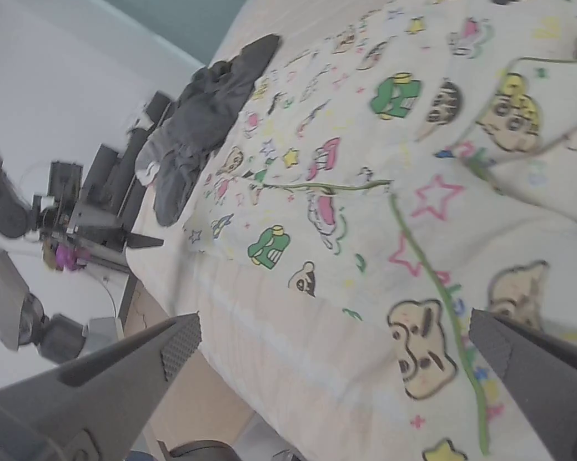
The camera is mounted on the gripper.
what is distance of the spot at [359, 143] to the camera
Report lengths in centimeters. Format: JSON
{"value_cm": 24.0}

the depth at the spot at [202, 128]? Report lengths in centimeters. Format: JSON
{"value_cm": 54.1}

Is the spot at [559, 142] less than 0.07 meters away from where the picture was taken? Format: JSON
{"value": false}

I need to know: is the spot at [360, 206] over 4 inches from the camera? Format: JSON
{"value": true}

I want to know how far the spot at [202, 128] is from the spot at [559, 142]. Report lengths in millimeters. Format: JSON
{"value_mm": 559}

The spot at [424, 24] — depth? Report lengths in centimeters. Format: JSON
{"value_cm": 21.0}

